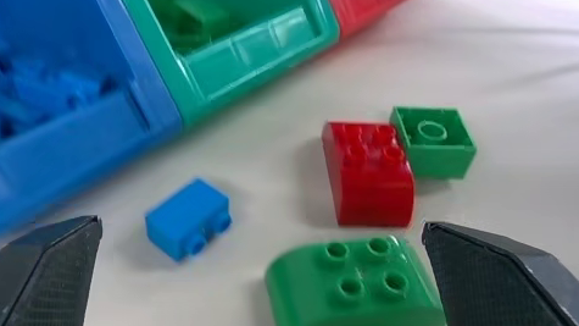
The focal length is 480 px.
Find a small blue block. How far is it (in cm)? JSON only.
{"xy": [179, 227], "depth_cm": 19.0}
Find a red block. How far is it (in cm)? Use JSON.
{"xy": [369, 172], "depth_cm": 20.8}
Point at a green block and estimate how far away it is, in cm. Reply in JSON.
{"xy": [348, 289], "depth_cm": 16.4}
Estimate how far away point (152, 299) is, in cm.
18.0
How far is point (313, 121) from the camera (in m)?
0.26
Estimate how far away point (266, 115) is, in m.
0.26
